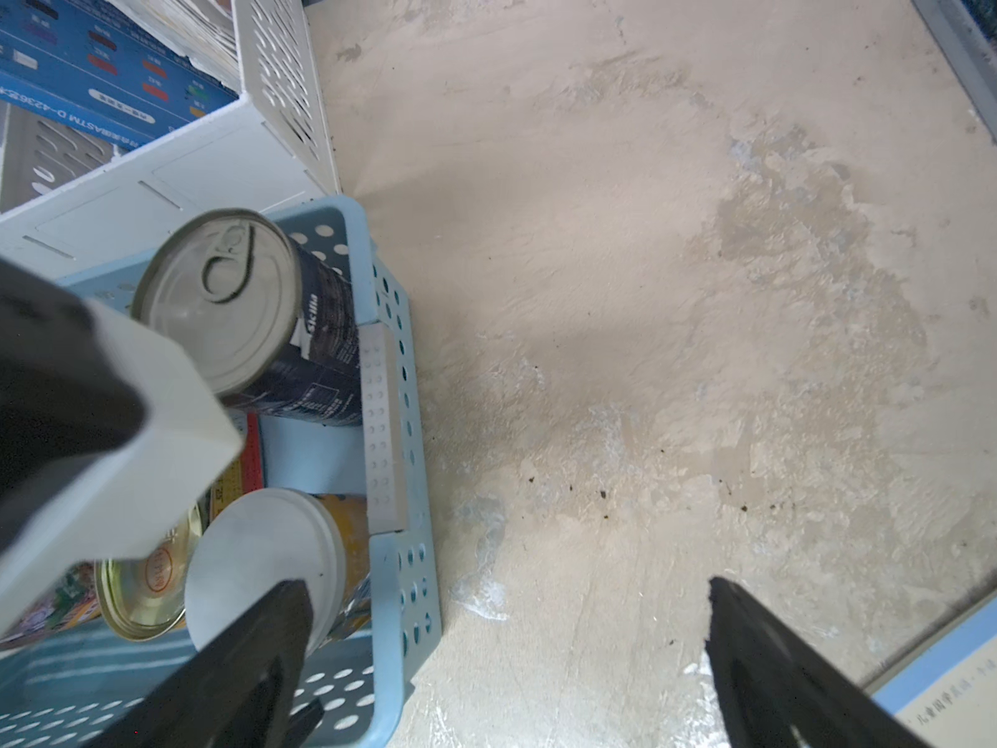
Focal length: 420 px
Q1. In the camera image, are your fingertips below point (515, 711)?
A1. No.

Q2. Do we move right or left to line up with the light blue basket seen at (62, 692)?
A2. Left for the light blue basket seen at (62, 692).

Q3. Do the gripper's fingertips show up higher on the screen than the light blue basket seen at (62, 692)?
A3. Yes.

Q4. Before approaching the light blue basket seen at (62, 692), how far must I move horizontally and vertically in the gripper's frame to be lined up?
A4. Move the gripper 26.8 centimeters to the left and 18.6 centimeters down.

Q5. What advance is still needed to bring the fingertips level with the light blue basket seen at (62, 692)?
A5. 8.0 centimeters more.

